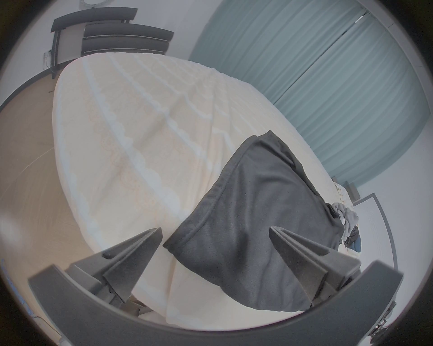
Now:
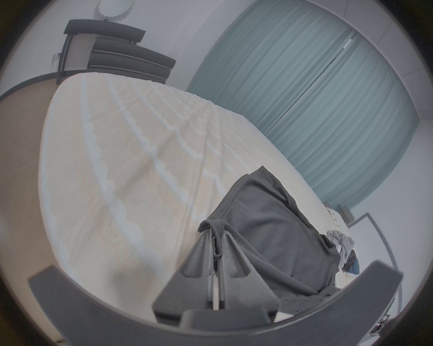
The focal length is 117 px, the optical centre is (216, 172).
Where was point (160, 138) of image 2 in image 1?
[169, 101]
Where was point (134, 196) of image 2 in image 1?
[152, 148]
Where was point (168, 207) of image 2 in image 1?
[183, 157]
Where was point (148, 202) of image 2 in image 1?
[165, 153]
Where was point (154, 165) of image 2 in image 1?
[167, 123]
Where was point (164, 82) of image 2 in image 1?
[164, 54]
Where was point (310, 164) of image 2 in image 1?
[320, 136]
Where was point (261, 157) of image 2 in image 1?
[269, 123]
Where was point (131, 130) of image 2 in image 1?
[141, 96]
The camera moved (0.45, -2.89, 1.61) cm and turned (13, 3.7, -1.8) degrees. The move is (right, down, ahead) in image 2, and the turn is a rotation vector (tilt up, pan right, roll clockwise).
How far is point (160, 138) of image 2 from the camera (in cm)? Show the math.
In image 1: (169, 101)
Lens distortion: too large to triangulate
Depth by eye ≈ 18.9 cm
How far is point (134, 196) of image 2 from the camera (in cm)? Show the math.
In image 1: (152, 148)
Lens distortion: too large to triangulate
Depth by eye ≈ 11.1 cm
